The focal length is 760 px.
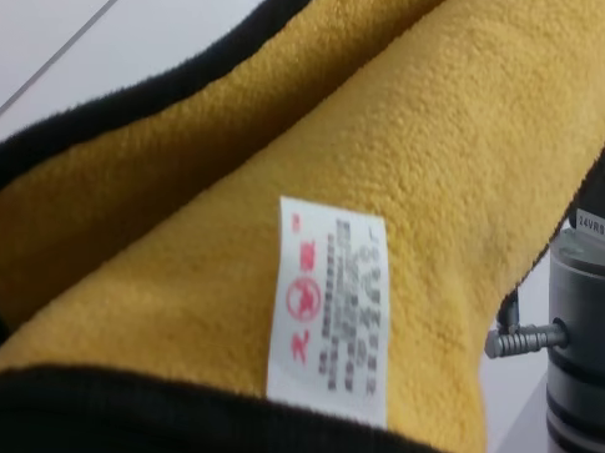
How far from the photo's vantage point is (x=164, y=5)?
2.131ft

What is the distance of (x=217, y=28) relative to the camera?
27.55 inches

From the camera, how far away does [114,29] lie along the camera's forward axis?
24.48 inches

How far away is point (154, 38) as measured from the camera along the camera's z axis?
2.142 ft

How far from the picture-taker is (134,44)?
64.0cm

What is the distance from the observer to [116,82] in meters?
0.640
